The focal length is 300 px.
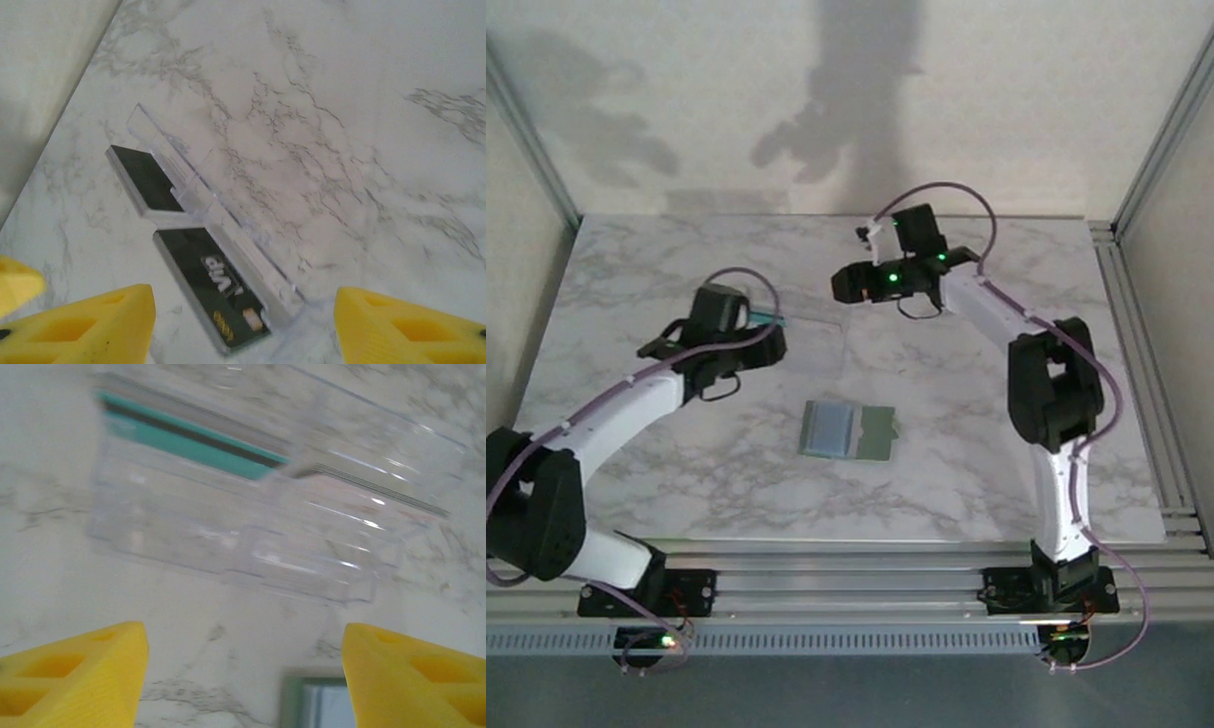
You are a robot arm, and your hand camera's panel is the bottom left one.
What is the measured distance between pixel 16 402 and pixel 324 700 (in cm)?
29.1

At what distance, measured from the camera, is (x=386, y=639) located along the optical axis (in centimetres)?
7.8

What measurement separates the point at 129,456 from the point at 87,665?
0.587ft

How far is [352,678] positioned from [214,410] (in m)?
0.219

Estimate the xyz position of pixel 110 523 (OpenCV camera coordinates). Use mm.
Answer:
(-89, -16, 201)

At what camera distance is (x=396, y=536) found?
0.277 metres

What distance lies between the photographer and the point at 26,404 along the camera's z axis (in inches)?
7.72

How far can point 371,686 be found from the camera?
7.5 centimetres

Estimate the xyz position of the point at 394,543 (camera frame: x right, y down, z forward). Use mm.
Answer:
(139, -2, 274)

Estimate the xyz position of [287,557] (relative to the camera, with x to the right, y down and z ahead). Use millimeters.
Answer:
(35, 9, 238)

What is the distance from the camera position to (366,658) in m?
0.077

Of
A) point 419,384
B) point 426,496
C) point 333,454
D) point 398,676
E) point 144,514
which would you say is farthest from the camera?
point 419,384

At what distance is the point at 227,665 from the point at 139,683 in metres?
0.131

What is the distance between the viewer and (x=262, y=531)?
235mm

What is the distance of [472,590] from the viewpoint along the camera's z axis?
0.973ft

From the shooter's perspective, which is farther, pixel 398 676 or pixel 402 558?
pixel 402 558

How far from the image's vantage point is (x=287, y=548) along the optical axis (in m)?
0.240

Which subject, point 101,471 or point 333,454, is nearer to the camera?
point 101,471

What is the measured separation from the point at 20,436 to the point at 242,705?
0.771 feet

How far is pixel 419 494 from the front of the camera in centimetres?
29.4

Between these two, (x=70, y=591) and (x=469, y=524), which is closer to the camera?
(x=70, y=591)

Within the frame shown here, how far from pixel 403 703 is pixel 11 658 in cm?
8.6

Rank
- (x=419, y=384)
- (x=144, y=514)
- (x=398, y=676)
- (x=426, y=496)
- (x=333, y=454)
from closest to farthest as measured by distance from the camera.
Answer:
(x=398, y=676) < (x=144, y=514) < (x=333, y=454) < (x=426, y=496) < (x=419, y=384)
